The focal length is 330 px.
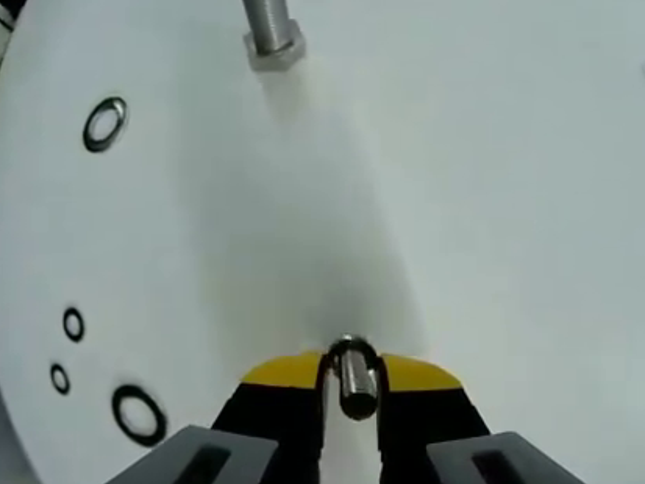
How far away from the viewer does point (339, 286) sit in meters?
0.140

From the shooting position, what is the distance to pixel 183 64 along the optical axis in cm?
16.0

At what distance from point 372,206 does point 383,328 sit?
0.053 metres

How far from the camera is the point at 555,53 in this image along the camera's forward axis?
153 millimetres

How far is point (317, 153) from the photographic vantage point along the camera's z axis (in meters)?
0.149

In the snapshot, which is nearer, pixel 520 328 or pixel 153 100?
pixel 520 328

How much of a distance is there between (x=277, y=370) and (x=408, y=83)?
0.145 meters

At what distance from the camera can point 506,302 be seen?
13.6cm

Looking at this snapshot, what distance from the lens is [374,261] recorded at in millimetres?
141

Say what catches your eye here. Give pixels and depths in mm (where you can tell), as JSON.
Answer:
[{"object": "large bolt", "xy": [266, 2], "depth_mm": 114}, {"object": "small bolt", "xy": [353, 377]}]

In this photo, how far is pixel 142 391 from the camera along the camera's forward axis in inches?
5.37

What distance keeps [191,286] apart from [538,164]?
0.598 feet

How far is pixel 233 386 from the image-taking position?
0.446 feet

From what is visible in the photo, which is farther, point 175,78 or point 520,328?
point 175,78

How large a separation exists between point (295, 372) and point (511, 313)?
10.5cm

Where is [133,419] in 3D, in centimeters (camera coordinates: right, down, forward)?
(-9.8, 9.4, 13.4)

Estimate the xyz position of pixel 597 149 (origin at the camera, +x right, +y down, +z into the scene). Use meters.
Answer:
(0.166, -0.052, 0.143)
